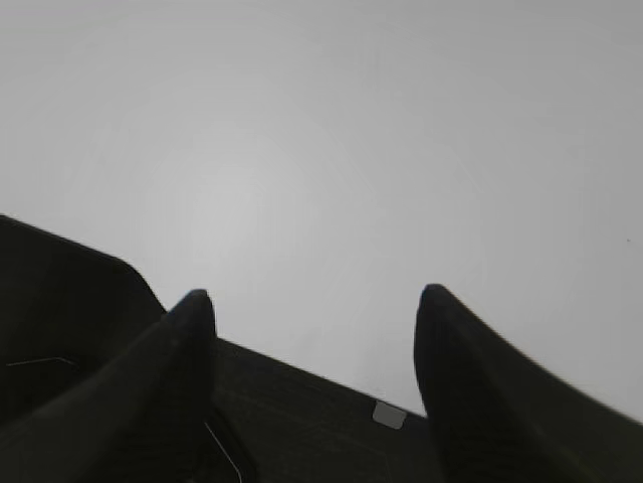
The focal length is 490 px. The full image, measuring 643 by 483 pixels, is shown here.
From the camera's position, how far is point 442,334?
10.0cm

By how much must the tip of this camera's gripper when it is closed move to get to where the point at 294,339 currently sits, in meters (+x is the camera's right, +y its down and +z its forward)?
(-0.017, 0.047, 0.187)

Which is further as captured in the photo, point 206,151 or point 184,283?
point 206,151

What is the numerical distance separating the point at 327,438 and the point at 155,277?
755 mm

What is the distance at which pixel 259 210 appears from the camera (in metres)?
0.337

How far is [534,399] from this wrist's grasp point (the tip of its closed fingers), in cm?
5.8

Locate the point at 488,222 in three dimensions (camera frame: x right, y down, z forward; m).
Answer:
(0.115, 0.000, 0.344)

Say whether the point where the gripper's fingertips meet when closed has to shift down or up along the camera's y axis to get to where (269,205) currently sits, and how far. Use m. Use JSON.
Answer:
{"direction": "up", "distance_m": 0.037}

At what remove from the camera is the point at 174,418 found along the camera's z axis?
9.0cm

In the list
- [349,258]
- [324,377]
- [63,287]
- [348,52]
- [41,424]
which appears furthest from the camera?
[63,287]

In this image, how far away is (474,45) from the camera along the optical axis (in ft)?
1.303

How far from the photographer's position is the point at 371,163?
1.165 feet

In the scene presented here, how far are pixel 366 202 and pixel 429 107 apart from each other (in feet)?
0.310

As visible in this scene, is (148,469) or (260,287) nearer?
(148,469)

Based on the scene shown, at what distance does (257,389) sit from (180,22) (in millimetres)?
764

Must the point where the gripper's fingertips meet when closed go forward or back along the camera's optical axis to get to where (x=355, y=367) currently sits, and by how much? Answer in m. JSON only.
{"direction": "forward", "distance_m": 0.184}

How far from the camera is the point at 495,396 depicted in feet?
0.248

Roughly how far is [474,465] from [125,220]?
0.963 feet

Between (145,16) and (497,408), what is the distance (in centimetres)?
40.2

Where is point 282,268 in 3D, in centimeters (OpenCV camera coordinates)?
(-2.7, 3.0, 32.4)

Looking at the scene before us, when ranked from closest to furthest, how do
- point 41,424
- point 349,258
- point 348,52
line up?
1. point 41,424
2. point 349,258
3. point 348,52

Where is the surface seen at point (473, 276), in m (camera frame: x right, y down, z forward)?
(0.100, 0.035, 0.329)

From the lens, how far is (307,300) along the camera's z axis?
0.317 meters

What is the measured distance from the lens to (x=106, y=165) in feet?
1.123

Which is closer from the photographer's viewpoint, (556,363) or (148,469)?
(148,469)

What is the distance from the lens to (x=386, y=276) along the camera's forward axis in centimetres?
32.6

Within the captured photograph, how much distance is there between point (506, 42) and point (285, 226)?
23.7 cm
